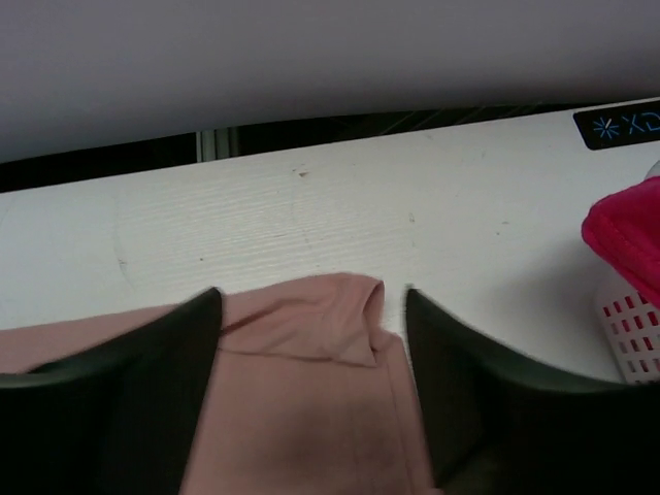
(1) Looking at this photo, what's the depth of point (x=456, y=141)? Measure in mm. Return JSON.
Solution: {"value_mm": 296}
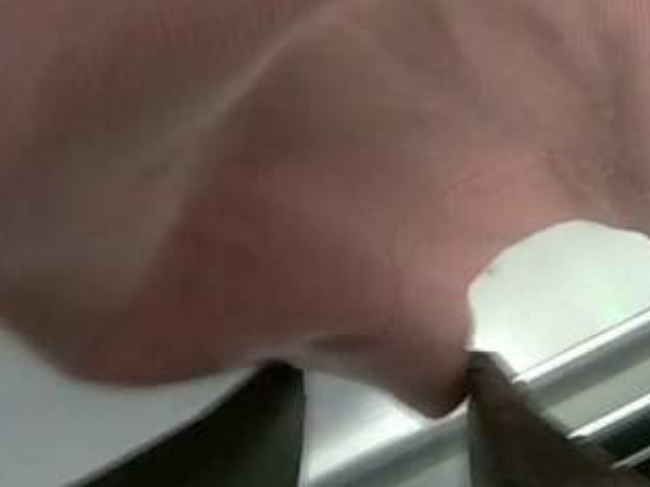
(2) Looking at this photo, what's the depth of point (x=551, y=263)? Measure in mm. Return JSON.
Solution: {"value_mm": 153}
